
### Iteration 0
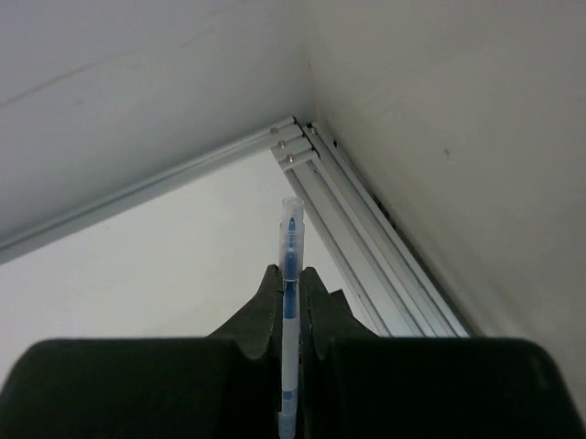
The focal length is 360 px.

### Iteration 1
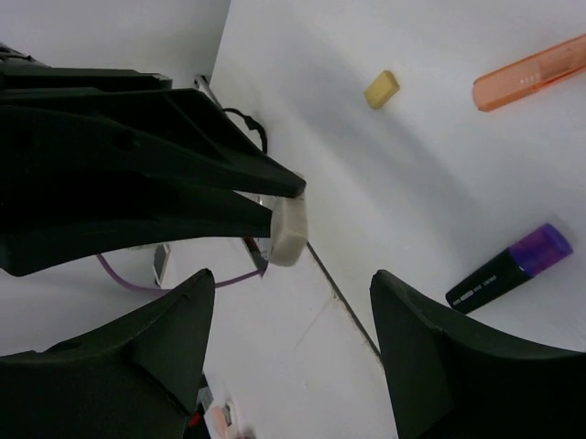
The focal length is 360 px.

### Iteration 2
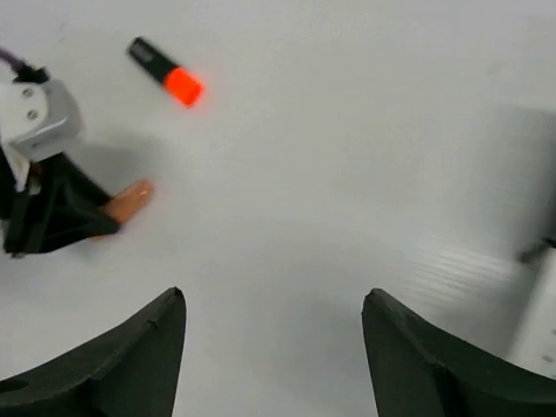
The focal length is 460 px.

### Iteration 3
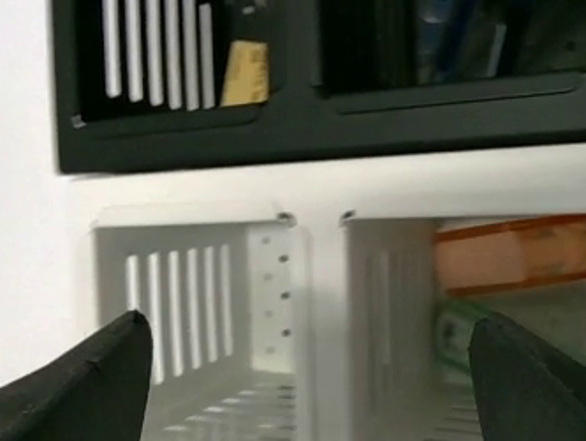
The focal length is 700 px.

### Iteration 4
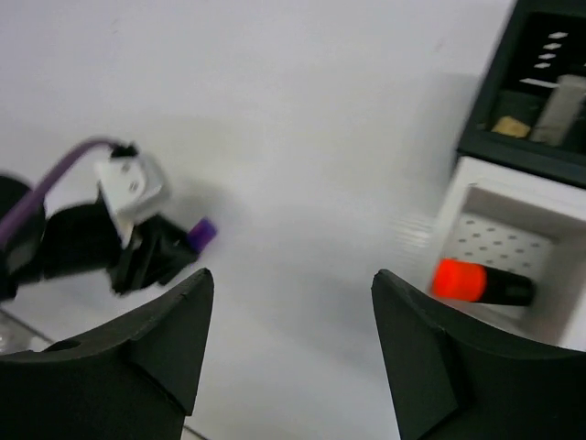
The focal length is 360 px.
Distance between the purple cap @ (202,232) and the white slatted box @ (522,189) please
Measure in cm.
About 32.2 cm, straight-line.

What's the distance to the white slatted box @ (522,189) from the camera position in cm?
20.6 cm, roughly.

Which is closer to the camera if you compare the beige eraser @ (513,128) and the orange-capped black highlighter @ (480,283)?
The orange-capped black highlighter is the nearer one.

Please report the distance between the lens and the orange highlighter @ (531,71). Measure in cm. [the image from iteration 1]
Maybe 25.2 cm.

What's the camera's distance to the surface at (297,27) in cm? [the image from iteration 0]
Close to 44.3 cm.

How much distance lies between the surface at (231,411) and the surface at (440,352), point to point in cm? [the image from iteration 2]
33.0 cm or so.

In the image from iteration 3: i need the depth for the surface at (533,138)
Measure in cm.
Close to 17.6 cm.

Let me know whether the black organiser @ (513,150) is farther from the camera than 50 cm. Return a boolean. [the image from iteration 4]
false

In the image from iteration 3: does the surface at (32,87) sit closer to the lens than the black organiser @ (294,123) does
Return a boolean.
false

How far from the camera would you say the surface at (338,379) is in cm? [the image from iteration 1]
The surface at (338,379) sits about 45.2 cm away.

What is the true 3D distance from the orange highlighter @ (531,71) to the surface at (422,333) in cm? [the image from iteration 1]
Close to 24.9 cm.

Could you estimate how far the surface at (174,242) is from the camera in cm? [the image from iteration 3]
27.9 cm.

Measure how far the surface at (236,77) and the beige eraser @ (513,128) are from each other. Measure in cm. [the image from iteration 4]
The distance is about 31.3 cm.

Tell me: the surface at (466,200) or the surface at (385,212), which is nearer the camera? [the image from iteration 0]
Should be the surface at (466,200).

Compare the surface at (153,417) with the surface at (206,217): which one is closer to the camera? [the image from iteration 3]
Should be the surface at (206,217).

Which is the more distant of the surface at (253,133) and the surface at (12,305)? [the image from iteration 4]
The surface at (12,305), by depth.

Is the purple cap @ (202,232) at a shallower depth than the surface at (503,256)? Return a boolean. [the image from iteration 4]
false

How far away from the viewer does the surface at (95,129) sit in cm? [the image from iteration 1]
12.9 cm from the camera.

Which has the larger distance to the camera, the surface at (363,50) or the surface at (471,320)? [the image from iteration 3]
The surface at (471,320) is farther.

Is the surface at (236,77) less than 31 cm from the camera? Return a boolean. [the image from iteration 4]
false

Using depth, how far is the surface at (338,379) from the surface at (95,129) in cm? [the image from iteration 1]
41.4 cm or so.

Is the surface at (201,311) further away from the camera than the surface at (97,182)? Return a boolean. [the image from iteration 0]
false

